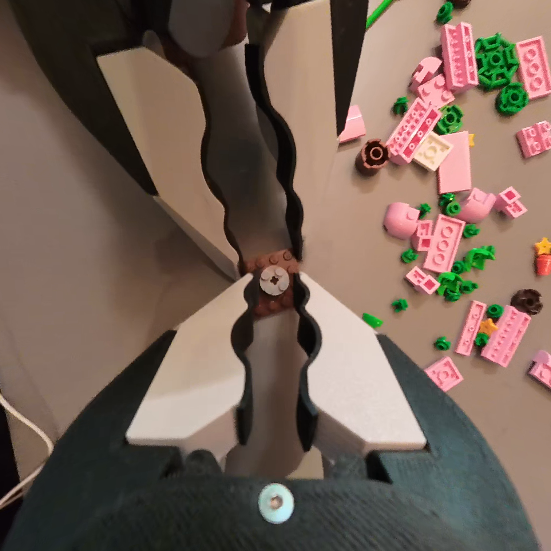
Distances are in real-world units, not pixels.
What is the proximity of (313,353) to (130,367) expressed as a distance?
0.186 feet

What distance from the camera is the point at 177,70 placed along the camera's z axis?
0.307ft

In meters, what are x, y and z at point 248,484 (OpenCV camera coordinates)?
(-0.005, 0.038, 0.049)

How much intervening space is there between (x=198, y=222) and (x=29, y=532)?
10.1cm

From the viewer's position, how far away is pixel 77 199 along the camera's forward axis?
0.542 feet

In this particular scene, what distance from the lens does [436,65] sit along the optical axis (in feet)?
0.557

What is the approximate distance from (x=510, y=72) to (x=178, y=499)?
9.78 inches

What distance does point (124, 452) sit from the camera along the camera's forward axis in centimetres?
5.8

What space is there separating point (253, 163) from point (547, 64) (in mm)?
180

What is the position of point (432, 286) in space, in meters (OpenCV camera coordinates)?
(0.088, 0.007, 0.163)

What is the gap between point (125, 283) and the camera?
6.45 inches

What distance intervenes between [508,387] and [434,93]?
17.6 cm

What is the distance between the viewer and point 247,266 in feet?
0.539

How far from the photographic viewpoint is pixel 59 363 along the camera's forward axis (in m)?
0.160

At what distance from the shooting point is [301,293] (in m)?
0.122

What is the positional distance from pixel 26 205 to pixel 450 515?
21.7 cm

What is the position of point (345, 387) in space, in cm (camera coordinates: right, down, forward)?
(1.8, 3.0, 7.3)

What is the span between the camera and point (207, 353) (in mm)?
84
